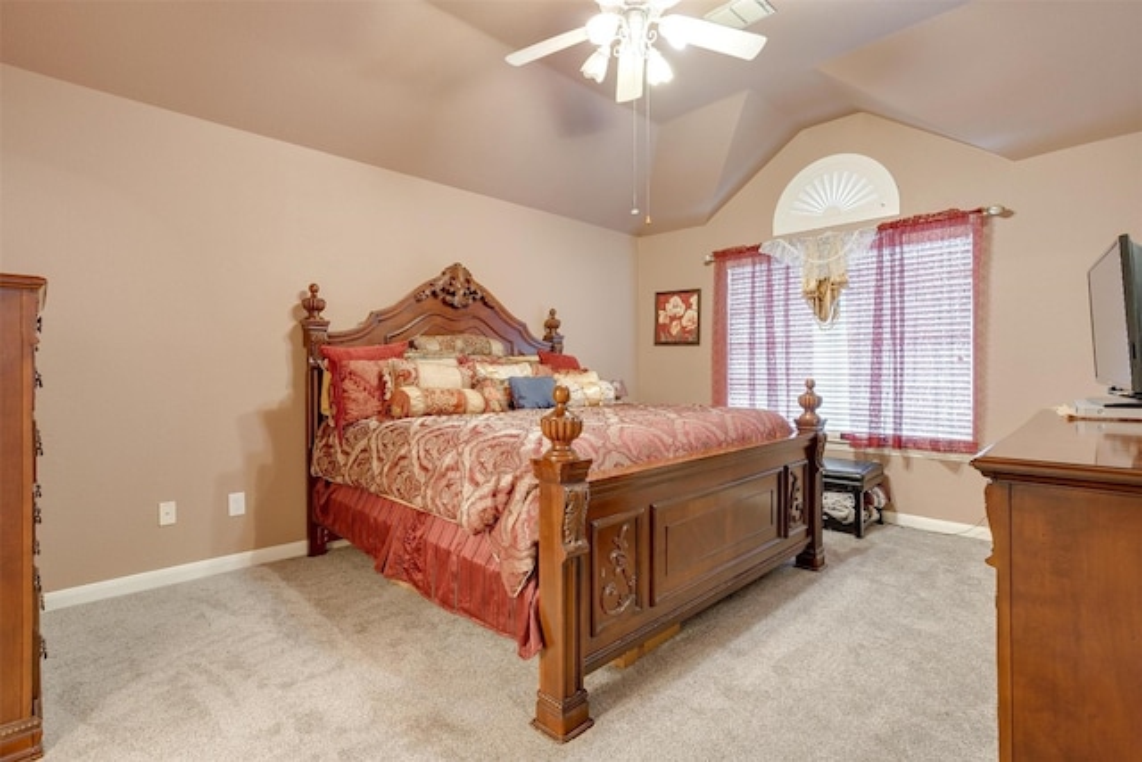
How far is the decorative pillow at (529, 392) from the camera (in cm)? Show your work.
Edge pixels: (508, 385), (555, 385)
Physical span: about 29.1 cm
Span in pixels = 555 - 508 = 47 px
Focal length: about 560 px
Depth = focal length * physical span / span in pixels = 560 * 29.1 / 47 = 346.7 cm
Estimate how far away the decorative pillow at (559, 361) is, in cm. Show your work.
Edge pixels: (539, 359), (580, 364)
Physical span: about 32.2 cm
Span in pixels = sqrt((580 - 539)^2 + (364 - 359)^2) = 41 px
Depth = focal length * physical span / span in pixels = 560 * 32.2 / 41 = 439.8 cm
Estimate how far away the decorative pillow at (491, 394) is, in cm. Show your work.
Edge pixels: (472, 388), (508, 388)
Physical span: about 21.6 cm
Span in pixels = 508 - 472 = 36 px
Depth = focal length * physical span / span in pixels = 560 * 21.6 / 36 = 336.0 cm
